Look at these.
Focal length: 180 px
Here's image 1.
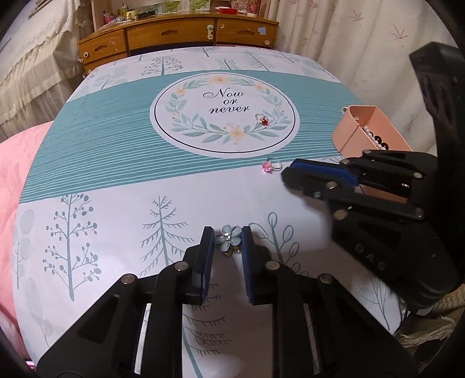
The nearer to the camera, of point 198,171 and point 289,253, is point 289,253.
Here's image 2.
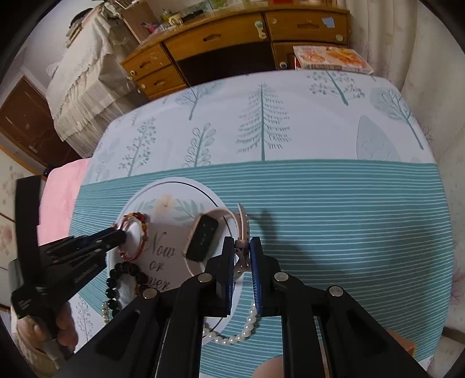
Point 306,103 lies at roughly 7.6 inches from the camera.
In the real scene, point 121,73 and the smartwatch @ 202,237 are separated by 50.2 inches, point to point.
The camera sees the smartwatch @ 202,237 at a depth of 6.0 inches.
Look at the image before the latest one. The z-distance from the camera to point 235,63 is 12.7 inches.
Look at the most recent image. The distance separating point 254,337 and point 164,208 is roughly 6.5 inches.
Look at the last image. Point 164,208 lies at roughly 7.6 inches from the camera.
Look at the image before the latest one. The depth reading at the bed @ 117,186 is 5.8 inches.
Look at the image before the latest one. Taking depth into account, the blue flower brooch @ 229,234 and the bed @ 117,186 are 4.5 inches apart.
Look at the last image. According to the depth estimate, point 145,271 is 6.7 inches from the camera.
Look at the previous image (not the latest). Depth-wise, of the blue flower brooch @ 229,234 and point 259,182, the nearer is the blue flower brooch @ 229,234.
